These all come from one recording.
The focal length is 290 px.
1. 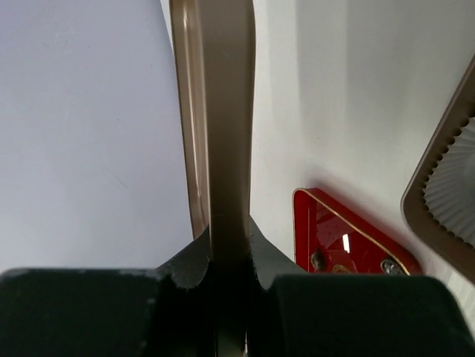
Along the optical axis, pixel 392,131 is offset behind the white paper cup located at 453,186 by 2 in.
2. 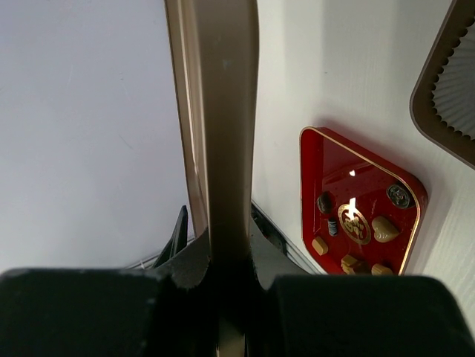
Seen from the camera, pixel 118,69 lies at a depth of 27 in.
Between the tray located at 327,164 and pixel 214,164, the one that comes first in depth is pixel 214,164.
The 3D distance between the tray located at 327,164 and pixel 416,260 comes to 6 in.
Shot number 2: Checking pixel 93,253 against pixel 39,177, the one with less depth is pixel 39,177.
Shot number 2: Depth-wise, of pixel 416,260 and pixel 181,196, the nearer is pixel 416,260.
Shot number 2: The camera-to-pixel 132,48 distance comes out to 26 in.
